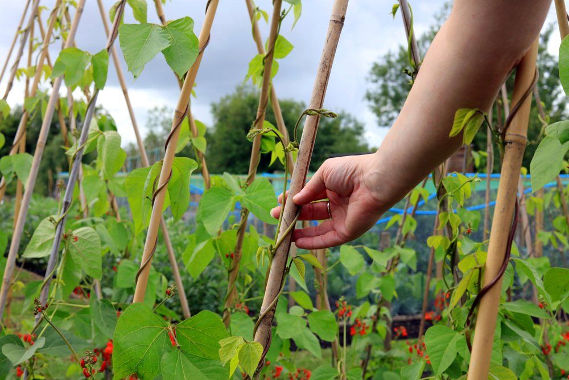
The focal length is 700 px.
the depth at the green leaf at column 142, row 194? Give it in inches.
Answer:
41.3
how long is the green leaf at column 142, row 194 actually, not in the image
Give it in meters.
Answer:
0.100
